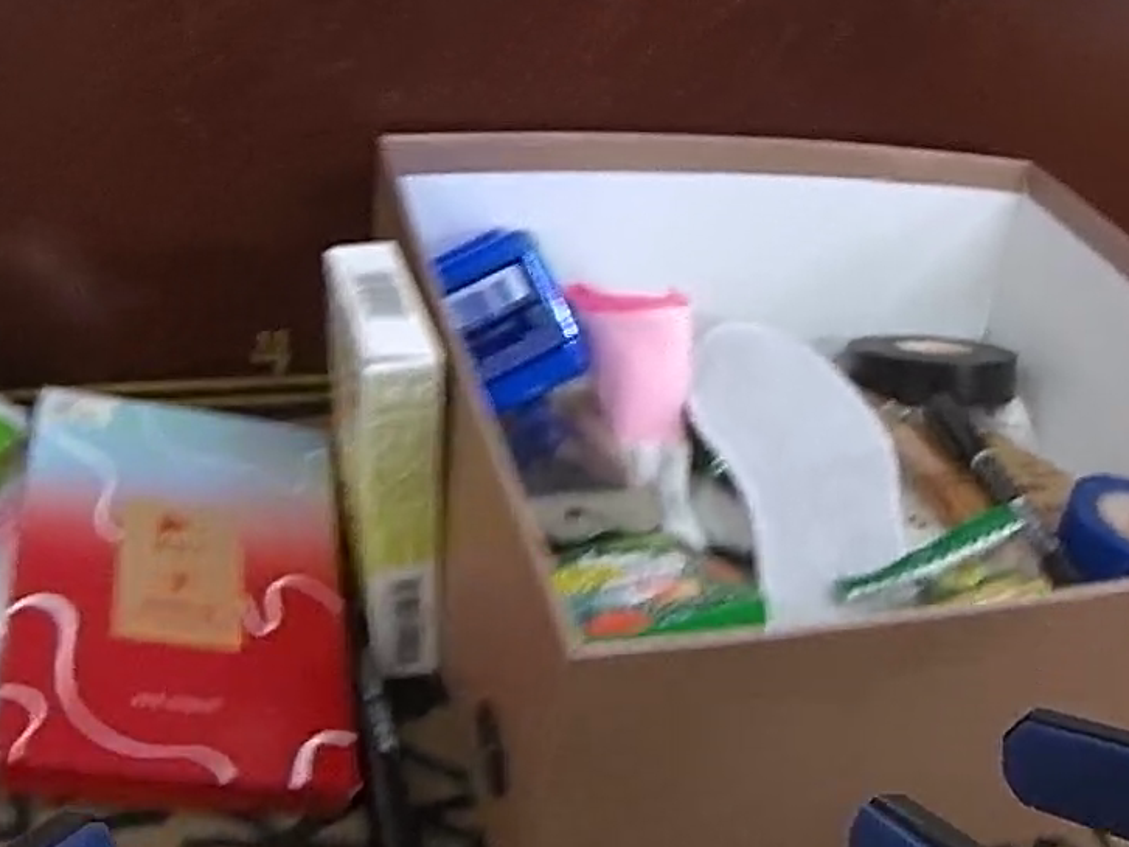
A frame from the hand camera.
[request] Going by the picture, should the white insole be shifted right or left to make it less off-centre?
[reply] left
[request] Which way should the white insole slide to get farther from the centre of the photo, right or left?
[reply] right
